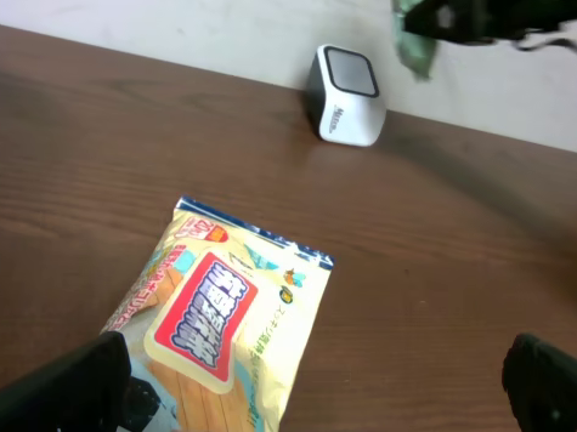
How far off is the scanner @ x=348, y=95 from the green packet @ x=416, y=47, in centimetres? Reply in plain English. The distance of the green packet @ x=416, y=47 from the scanner @ x=348, y=95 is about 11.2cm.
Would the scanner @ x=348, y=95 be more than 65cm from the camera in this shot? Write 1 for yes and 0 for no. 0
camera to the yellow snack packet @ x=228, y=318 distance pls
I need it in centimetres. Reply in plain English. The yellow snack packet @ x=228, y=318 sits 23.4cm from the camera.
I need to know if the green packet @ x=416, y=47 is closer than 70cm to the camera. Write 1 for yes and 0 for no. 1
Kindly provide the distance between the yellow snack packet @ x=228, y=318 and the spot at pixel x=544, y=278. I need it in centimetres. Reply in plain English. Going straight from the yellow snack packet @ x=228, y=318 to the spot at pixel x=544, y=278 covers 37.8cm.
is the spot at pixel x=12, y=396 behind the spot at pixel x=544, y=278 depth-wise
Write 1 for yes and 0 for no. 0
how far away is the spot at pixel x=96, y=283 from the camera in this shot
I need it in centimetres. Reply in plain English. The scene depth at the spot at pixel x=96, y=283 is 27.3cm.
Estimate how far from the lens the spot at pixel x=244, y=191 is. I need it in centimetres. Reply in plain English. The range from the camera to the spot at pixel x=244, y=191 is 39.2cm.
